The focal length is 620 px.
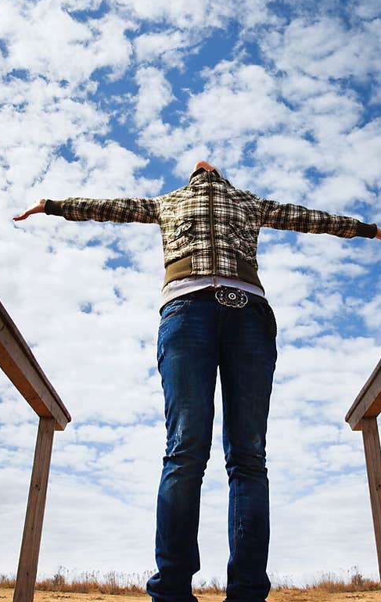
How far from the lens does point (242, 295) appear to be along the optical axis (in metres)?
2.41

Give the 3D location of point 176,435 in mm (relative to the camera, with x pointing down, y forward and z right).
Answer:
(474, 2255, -48)

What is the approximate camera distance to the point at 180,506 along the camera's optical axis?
2.17 m

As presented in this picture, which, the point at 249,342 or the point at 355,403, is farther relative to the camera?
the point at 355,403

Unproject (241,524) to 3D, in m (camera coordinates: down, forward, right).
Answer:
(0.77, 2.22, 0.18)

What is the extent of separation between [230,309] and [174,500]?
0.71 meters

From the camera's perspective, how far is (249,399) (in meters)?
2.34

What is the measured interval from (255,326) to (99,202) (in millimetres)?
932

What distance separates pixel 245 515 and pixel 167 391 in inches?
20.1

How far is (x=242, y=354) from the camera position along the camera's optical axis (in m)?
2.36

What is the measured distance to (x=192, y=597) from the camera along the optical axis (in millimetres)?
2203

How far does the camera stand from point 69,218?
281 centimetres

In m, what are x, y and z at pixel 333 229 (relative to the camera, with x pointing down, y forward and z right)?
(-0.34, 2.87, 0.67)

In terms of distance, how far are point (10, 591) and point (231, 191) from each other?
6257 millimetres

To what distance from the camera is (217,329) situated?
2.37 metres

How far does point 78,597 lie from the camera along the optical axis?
696 centimetres

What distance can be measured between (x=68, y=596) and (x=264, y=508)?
5565 mm

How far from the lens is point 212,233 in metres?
2.53

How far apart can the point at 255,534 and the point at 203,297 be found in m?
0.86

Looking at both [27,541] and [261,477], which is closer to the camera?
[261,477]
